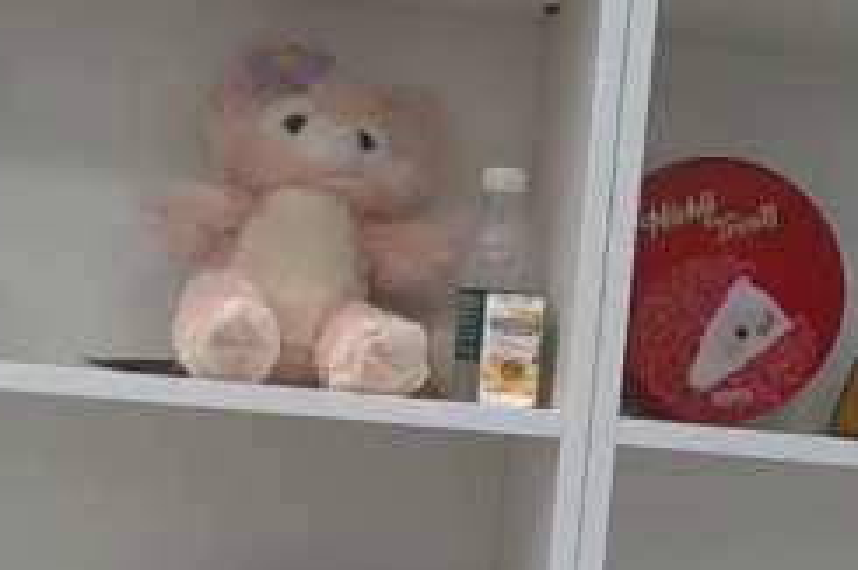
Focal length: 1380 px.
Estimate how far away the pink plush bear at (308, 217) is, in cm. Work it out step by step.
True size: about 22.2 cm
Endpoints: (156, 204), (449, 229)
Apparent size = sqrt((449 - 156)^2 + (229 - 204)^2) = 294 px
Depth = focal length * true size / apparent size = 1380 * 22.2 / 294 = 104.2 cm
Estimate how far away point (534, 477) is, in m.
1.023
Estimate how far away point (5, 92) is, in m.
1.113
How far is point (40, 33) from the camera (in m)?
1.112
